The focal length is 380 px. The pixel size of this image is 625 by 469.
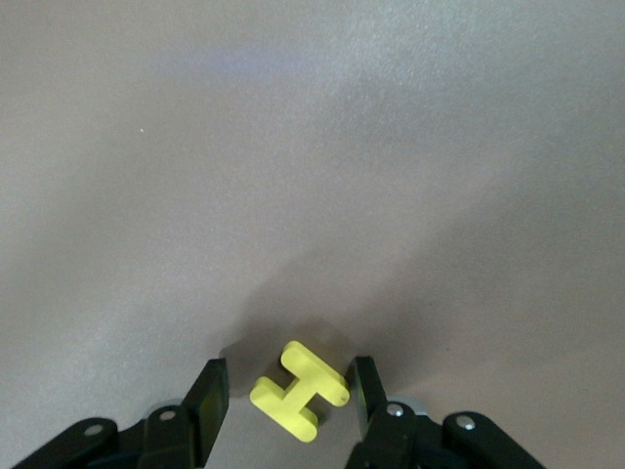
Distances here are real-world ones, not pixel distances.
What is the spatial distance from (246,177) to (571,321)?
14.0cm

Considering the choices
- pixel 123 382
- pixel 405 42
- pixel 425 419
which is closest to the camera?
pixel 425 419

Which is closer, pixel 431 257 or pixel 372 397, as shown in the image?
pixel 372 397

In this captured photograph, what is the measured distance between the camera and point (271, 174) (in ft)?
0.489

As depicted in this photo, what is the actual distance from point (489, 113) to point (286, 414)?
0.463ft

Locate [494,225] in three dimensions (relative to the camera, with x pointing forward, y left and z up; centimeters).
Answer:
(14.5, -6.9, 0.4)

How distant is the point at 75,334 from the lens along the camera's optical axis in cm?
16.3

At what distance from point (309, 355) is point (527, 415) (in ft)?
0.306

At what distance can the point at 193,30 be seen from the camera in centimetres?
14.5

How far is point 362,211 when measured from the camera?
0.486 ft

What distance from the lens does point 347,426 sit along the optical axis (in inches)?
6.26

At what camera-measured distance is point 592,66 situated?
0.448 feet

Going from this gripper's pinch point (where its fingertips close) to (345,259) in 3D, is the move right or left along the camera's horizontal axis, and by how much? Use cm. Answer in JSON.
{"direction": "right", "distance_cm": 2.3}

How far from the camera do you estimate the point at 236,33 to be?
144 mm

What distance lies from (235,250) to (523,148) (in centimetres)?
11.8

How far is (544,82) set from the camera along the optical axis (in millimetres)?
138

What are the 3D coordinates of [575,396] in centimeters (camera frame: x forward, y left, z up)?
(15.1, -10.5, -6.5)

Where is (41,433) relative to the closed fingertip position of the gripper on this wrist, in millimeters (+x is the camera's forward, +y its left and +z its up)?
(5, 112, -29)

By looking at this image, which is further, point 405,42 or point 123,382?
point 123,382

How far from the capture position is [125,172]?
153mm

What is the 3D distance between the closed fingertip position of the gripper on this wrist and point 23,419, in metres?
0.122

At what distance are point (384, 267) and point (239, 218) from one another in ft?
0.200

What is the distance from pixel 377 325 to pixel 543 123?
100 millimetres

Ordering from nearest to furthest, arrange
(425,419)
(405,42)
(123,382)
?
(425,419) → (405,42) → (123,382)

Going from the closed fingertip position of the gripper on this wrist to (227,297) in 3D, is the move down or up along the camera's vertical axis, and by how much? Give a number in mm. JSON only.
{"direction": "up", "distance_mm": 34}

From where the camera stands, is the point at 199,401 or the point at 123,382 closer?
the point at 199,401

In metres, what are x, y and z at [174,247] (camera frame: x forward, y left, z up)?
(0.155, 0.058, -0.005)
